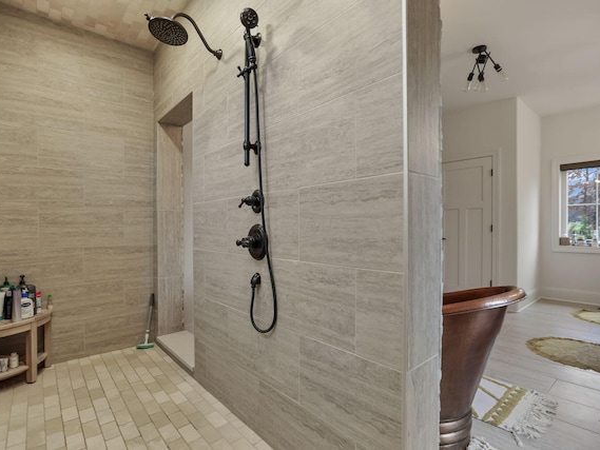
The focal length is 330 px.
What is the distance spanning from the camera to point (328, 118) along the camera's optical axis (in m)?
1.30

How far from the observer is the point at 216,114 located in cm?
203

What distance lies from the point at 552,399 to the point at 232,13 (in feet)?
9.99

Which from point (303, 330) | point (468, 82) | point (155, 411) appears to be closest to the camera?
point (303, 330)

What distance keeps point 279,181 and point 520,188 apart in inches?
156

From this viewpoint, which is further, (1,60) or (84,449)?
(1,60)

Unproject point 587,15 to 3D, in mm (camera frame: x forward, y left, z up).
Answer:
(2614, -2224, 1626)

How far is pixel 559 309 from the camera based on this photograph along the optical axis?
437cm

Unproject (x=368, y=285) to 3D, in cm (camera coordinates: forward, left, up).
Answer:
(115, -24, -21)

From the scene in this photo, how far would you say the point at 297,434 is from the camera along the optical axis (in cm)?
146

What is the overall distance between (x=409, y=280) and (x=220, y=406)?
61.1 inches

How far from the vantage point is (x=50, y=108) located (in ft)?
8.21

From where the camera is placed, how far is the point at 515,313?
13.7 ft

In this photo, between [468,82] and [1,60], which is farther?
[468,82]

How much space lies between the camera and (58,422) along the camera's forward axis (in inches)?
70.2

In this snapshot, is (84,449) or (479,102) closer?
(84,449)

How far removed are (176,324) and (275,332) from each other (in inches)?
74.6

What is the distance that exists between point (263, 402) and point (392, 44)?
167 cm

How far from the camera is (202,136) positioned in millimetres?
2187

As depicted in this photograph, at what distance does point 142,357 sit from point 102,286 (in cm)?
70

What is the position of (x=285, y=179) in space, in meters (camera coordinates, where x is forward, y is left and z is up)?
(1.51, 0.07, 0.21)

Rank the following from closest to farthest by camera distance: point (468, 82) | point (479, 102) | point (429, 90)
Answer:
point (429, 90)
point (468, 82)
point (479, 102)

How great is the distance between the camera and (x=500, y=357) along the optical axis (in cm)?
277
